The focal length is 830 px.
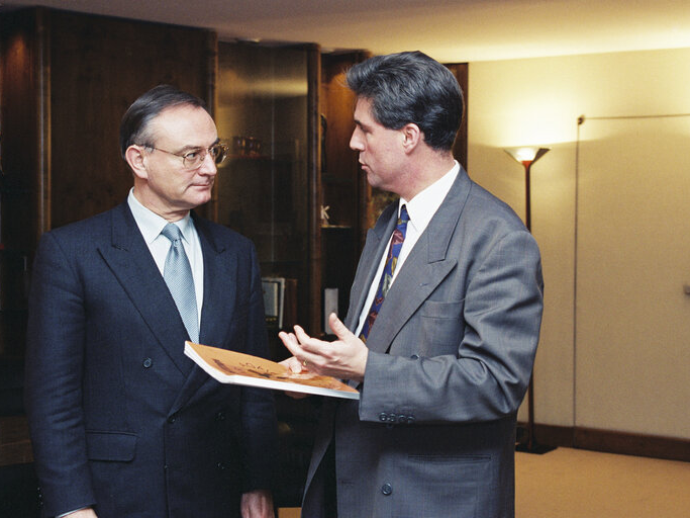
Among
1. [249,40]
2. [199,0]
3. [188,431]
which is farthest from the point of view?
[249,40]

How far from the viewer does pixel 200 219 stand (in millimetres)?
2202

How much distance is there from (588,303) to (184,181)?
490 cm

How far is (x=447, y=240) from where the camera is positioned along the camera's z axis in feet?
5.82

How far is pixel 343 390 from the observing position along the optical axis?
168cm

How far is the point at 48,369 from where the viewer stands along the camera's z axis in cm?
185

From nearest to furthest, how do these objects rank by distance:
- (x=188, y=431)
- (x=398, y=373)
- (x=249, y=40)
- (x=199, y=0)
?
(x=398, y=373) → (x=188, y=431) → (x=199, y=0) → (x=249, y=40)

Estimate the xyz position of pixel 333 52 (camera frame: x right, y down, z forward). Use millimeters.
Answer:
(-84, -1557, 6242)

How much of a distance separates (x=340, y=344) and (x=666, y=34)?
15.8ft

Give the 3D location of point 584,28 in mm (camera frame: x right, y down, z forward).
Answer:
(1550, -1488, 5385)

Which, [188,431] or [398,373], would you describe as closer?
[398,373]

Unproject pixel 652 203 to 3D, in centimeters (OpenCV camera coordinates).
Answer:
(226, -41, 613)

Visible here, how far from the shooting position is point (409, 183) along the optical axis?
191 centimetres

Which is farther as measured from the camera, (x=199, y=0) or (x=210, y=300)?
(x=199, y=0)

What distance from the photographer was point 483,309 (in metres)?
1.65

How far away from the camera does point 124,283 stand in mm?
1935

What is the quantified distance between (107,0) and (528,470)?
405cm

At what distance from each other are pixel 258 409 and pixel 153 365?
344 mm

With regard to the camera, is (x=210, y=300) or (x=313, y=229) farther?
(x=313, y=229)

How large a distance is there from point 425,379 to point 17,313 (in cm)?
395

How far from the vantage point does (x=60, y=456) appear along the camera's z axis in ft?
6.01

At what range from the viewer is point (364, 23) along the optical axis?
5233 mm

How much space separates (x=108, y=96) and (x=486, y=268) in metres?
4.00
